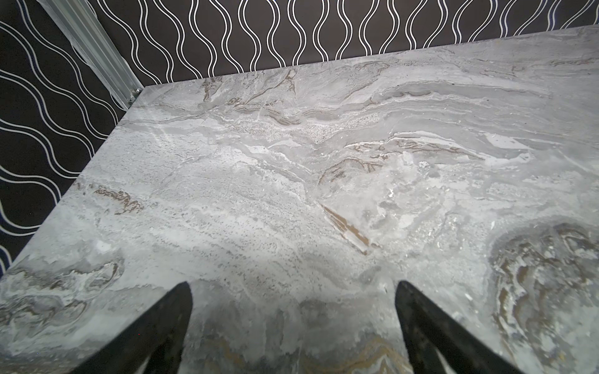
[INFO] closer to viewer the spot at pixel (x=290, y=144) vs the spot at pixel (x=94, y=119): the spot at pixel (x=290, y=144)
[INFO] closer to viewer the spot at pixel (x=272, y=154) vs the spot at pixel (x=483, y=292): the spot at pixel (x=483, y=292)
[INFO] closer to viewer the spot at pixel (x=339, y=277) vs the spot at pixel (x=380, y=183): the spot at pixel (x=339, y=277)
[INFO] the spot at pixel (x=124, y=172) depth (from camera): 24 cm
